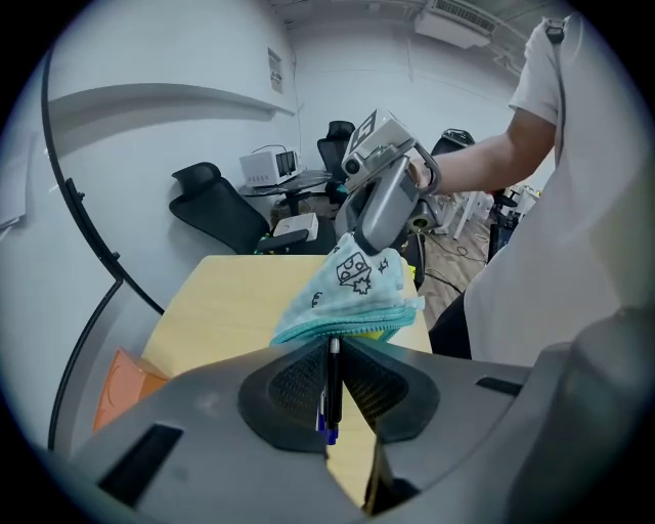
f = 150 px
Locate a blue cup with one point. not found
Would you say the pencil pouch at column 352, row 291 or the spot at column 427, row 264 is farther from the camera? the spot at column 427, row 264
